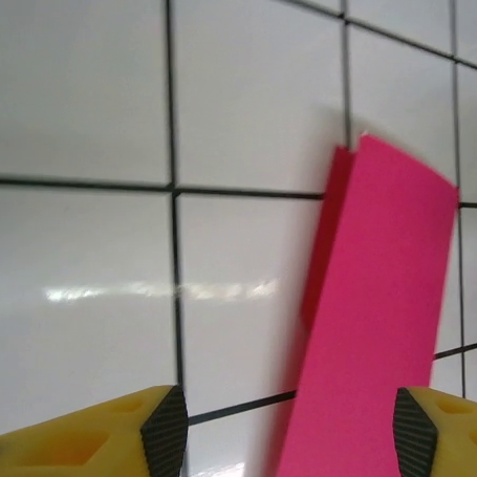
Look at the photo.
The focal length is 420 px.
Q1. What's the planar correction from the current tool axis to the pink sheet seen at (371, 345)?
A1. 0.044 metres to the right, then 0.068 metres down.

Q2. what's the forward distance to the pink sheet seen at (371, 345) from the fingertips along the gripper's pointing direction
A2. 0.106 metres.

